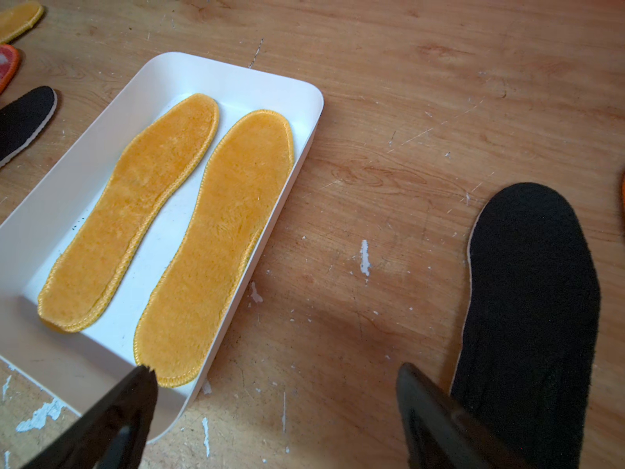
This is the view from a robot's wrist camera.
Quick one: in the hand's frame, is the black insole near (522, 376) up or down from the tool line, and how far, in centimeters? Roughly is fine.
You'd move 6cm down.

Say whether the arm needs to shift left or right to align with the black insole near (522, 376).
My answer: right.

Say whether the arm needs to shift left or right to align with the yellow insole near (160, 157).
My answer: left.

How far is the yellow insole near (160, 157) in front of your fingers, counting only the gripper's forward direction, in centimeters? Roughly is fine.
The yellow insole near (160, 157) is 19cm ahead.

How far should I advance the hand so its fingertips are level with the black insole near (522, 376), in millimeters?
47mm in the pointing direction.

